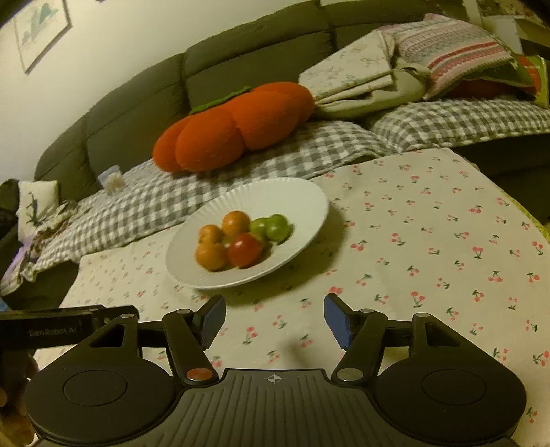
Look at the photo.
Measured from the camera, the big orange pumpkin cushion near (234,127) is 39.5cm away.
The distance between the lens and pixel (307,178) is 39.2cm.
The range from the camera to pixel (410,248) is 23.3cm.
Comparing how far the white ribbed plate near (296,203) and pixel (212,277) are from the camera, the farther is the white ribbed plate near (296,203).
The camera sees pixel (417,65) at a depth of 38.8cm.
Relative to the camera, pixel (403,291) sits at a depth of 19.9cm.
